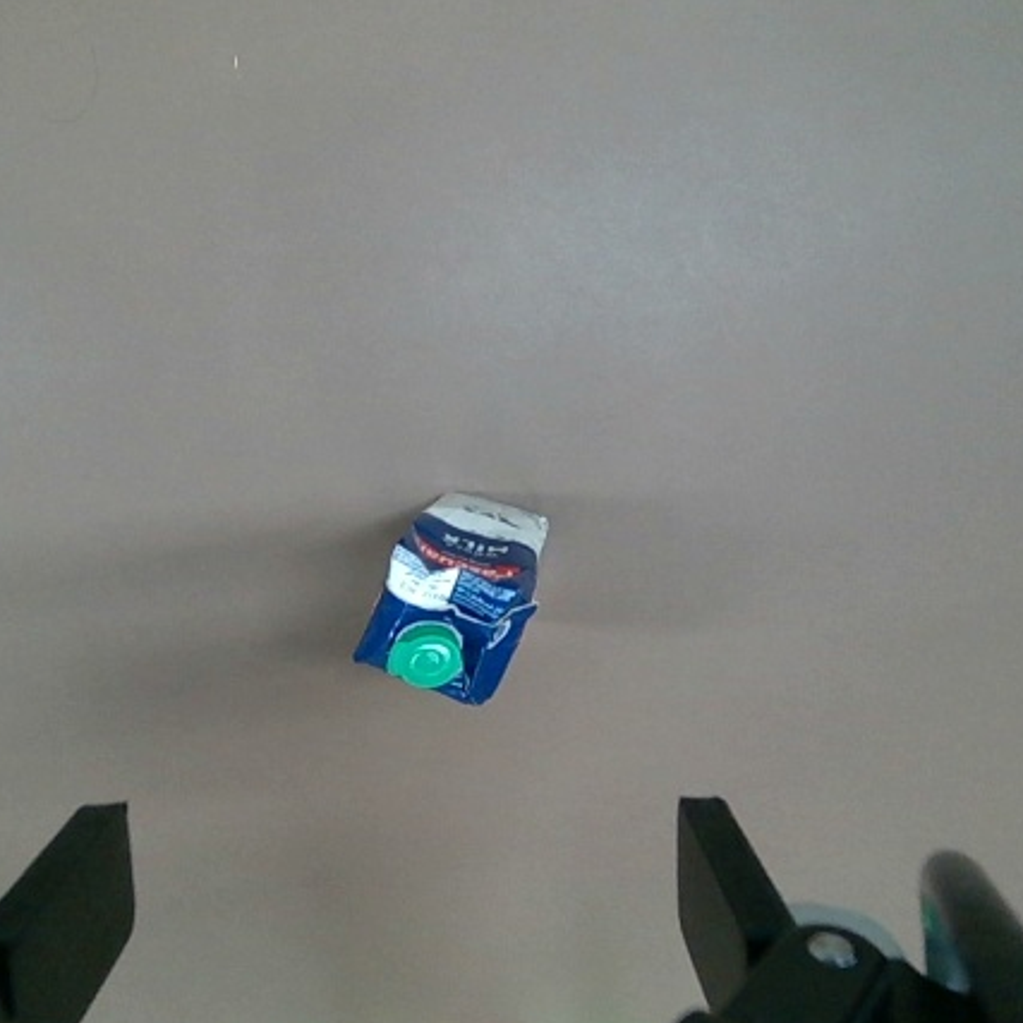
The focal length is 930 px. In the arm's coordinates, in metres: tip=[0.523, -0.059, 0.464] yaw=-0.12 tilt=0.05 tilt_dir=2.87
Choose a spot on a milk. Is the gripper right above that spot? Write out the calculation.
Milk: at (456, 597)
Going straight down, the gripper lands at: (475, 500)
Offset right in the image ≈ -0.005 m
Offset up in the image ≈ -0.025 m
Image right, in the arm's axes = (cos(yaw), sin(yaw)) = (cos(-0.12), sin(-0.12)) = (0.993, -0.120)
Image up, in the arm's axes = (-sin(yaw), cos(yaw)) = (0.120, 0.993)
Move = offset right · image right + offset up · image up = -0.005 · (0.993, -0.120) + (-0.025) · (0.120, 0.993) = (-0.008, -0.024) m
New position = tip + move = (0.523, -0.059) + (-0.008, -0.024) = (0.515, -0.083) m
Distance to move = √((-0.008)² + (-0.024)²) = 0.025 m
Lined up (within 0.02 m)? 0.025 ≥ 0.02, so no
